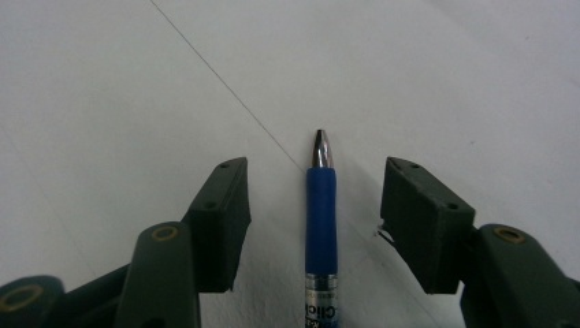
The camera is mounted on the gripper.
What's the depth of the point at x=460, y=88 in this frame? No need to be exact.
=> 5 in
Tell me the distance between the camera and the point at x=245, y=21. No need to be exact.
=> 5 in
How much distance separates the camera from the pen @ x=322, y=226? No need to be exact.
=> 4 in
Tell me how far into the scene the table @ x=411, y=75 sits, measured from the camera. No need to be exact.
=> 5 in
